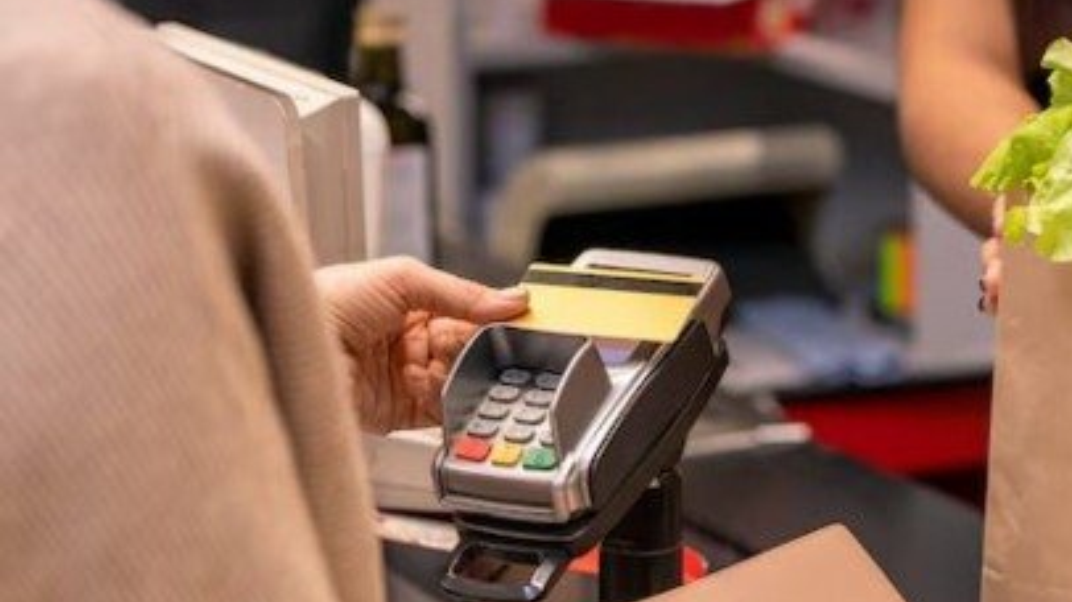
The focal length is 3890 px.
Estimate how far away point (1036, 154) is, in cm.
169.4
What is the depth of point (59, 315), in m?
1.338
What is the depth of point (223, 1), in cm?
262.1
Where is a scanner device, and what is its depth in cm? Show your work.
Pixel: (579, 421)
Edges: (473, 600), (674, 257)
Size in pixels = √((674 - 473)² + (600 - 257)²) = 398 px
Real size ≈ 17.6 cm
Depth = focal length · real size / size in pixels = 3890 · 17.6 / 398 = 172.0 cm
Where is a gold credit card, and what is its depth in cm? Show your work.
Pixel: (608, 302)
Edges: (532, 299), (693, 304)
Size in pixels = √((693 - 532)² + (304 - 299)²) = 161 px
Real size ≈ 7.3 cm
Depth = focal length · real size / size in pixels = 3890 · 7.3 / 161 = 176.4 cm
